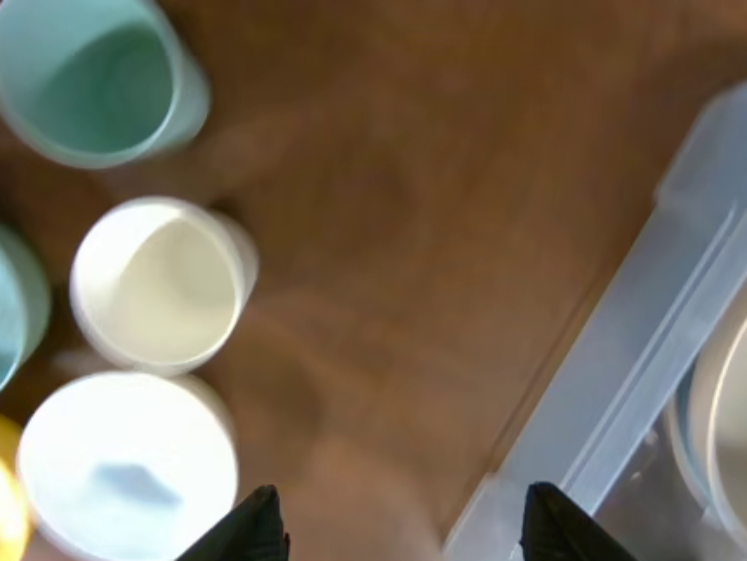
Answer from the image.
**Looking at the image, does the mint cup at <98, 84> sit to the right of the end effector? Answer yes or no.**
No

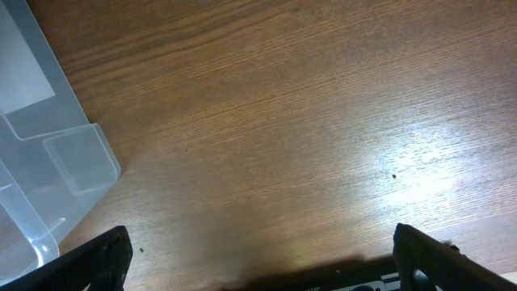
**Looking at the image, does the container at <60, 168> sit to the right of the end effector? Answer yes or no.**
No

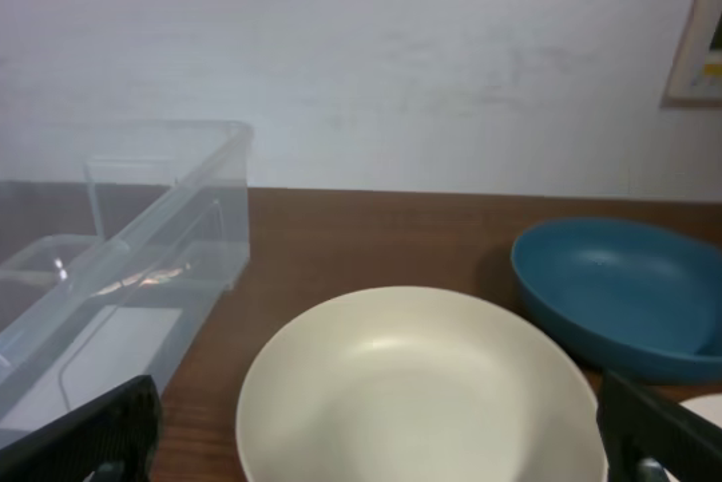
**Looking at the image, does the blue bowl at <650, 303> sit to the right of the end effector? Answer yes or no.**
Yes

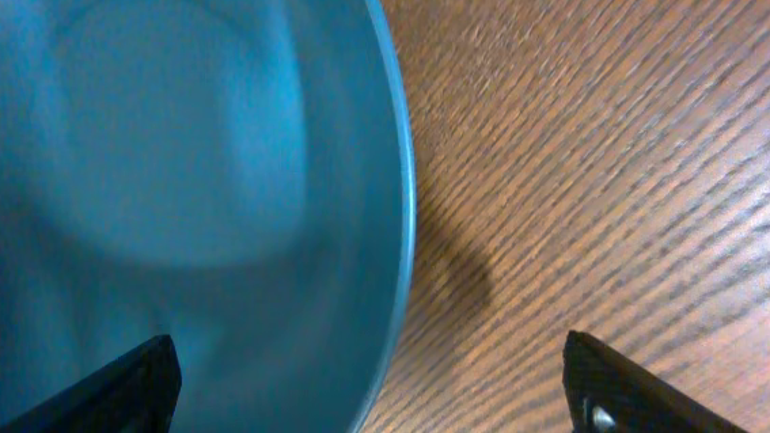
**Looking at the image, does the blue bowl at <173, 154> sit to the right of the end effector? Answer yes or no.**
No

